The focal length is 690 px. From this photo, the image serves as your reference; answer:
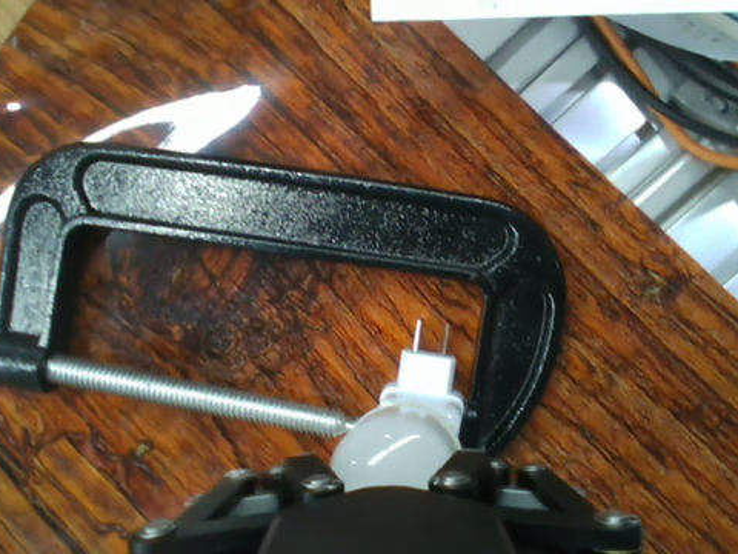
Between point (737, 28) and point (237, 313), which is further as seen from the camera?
point (237, 313)

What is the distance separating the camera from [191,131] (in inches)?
14.91

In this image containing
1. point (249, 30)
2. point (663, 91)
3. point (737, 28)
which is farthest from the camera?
point (249, 30)

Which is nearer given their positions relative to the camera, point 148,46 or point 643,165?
point 643,165

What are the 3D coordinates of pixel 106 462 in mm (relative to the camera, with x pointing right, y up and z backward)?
(-145, -102, -394)

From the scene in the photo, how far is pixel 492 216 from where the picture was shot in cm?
35.1

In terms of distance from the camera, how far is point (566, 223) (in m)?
0.356

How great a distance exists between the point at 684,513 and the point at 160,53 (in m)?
0.366

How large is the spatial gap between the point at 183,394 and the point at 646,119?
280 mm

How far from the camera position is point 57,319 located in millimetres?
379

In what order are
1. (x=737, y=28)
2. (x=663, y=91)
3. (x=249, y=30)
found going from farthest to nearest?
(x=249, y=30) > (x=663, y=91) > (x=737, y=28)

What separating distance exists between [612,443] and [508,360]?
72 millimetres

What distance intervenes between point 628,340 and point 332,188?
0.563 feet

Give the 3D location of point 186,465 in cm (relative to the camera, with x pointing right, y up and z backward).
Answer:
(-10.0, -10.3, -38.8)

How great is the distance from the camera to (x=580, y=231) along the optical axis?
35.5cm

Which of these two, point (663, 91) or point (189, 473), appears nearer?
point (663, 91)

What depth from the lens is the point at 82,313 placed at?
0.392 meters

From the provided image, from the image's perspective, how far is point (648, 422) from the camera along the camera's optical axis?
35.5 centimetres

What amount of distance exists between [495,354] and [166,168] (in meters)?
0.197

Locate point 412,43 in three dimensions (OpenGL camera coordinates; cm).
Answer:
(2.3, 12.2, -36.2)

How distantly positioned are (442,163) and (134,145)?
16.6 cm

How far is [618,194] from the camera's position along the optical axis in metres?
0.352

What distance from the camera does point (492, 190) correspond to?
1.183 ft
